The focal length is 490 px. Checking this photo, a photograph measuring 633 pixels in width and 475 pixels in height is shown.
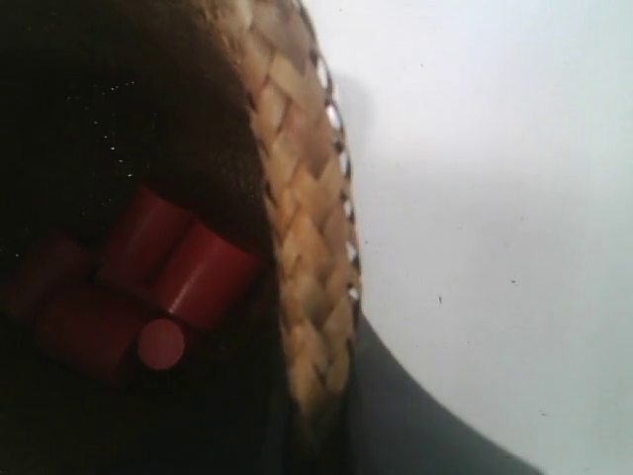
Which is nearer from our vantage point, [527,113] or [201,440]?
[201,440]

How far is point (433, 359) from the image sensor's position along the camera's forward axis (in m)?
0.368

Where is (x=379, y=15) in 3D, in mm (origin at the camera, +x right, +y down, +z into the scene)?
(53, -165, 402)

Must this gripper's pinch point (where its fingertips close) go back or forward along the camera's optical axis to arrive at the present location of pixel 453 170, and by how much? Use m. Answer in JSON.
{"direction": "forward", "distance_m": 0.268}

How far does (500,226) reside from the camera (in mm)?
385

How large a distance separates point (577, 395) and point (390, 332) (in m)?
0.148

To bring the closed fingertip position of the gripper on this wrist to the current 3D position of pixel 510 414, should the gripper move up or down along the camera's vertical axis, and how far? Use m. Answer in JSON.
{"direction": "down", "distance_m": 0.115}

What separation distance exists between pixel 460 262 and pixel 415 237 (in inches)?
1.56

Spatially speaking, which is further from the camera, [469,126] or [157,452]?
[469,126]

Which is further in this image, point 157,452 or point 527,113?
point 527,113

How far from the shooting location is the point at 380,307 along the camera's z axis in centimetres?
37.1

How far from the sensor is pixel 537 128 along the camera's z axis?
1.304ft

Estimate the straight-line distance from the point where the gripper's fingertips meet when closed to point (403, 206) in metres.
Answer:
0.274

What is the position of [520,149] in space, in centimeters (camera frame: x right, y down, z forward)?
(16.5, -5.3, 39.4)

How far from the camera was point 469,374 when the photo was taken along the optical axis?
1.209 ft

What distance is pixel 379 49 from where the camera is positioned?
1.306 feet

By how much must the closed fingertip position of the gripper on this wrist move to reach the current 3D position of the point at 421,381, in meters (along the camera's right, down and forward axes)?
(0.080, 0.091, 0.246)

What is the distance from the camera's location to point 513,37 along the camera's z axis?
407 millimetres

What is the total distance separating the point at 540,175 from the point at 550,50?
0.106 meters

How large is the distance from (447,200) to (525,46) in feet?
0.483

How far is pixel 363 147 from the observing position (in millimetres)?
387

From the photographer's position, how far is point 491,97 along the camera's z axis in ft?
1.308

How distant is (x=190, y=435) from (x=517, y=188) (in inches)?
14.70

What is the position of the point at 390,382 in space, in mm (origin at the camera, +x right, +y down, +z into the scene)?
(13, 29, 87)

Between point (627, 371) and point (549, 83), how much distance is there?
23.3cm
